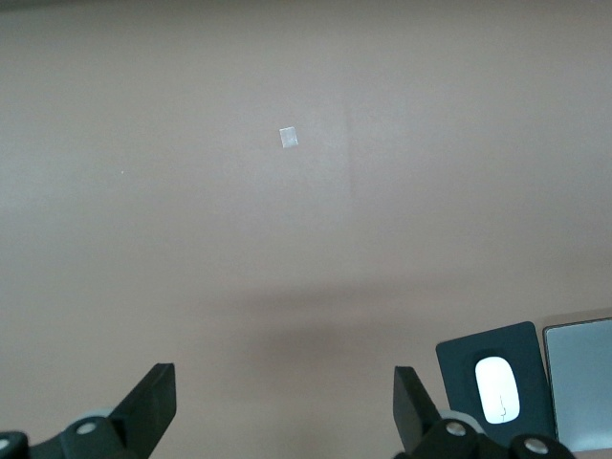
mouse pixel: (x=497, y=389)
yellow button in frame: No.
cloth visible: No.
